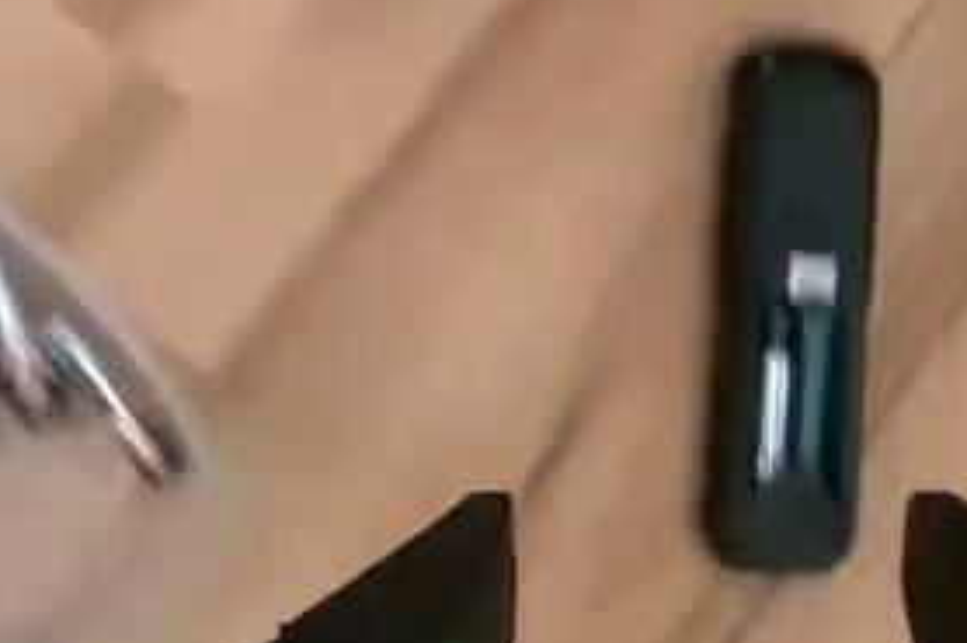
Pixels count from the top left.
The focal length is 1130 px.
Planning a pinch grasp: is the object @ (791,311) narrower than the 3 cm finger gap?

no

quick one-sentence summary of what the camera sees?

A long black object with rounded corners and a shiny strip lies on a wood-look surface, with dark gripper tips at the bottom and part of a shiny, silvery item at the left edge.

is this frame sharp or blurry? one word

Blurry

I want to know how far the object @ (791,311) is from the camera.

30.6 cm

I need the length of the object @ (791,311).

15.0 cm

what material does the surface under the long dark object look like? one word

Wood

